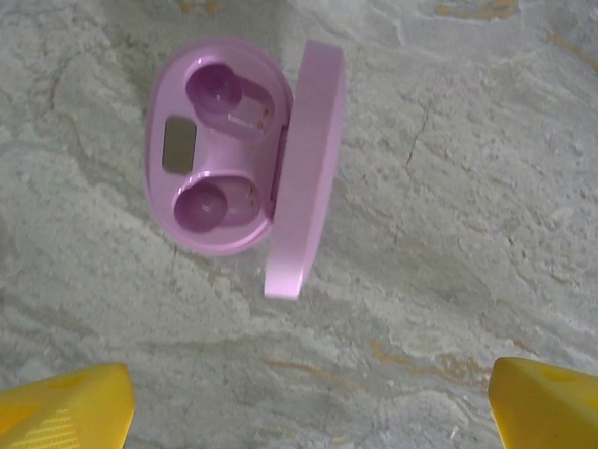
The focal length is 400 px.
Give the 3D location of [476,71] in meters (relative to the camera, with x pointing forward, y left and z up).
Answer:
(0.118, -0.054, 0.046)

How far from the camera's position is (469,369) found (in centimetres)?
14.4

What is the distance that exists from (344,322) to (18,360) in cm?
12.4

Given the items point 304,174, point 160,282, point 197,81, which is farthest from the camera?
point 160,282

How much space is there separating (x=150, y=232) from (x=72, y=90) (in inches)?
1.97

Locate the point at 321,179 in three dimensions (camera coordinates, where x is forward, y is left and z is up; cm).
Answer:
(7.6, -0.4, 0.9)

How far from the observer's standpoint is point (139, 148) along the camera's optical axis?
128 millimetres

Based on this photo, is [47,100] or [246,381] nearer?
[47,100]

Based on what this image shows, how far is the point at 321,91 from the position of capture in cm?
7.3

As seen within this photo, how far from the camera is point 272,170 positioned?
0.359ft

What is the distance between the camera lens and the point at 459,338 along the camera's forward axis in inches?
5.56

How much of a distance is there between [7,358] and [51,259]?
1.83 inches

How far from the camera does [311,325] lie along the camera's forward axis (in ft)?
0.466

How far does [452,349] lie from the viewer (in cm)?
14.2

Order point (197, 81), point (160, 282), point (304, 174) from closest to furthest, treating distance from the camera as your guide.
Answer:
point (304, 174) < point (197, 81) < point (160, 282)

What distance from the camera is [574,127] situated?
12.1cm

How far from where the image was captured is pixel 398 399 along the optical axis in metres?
0.149

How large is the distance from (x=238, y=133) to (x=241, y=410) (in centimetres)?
10.7

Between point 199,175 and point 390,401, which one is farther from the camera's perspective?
point 390,401

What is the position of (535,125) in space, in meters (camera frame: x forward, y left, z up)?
(0.121, -0.074, 0.031)

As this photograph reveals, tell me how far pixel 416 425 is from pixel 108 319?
123mm

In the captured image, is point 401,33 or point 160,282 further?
point 160,282

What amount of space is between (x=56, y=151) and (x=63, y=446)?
9.4cm
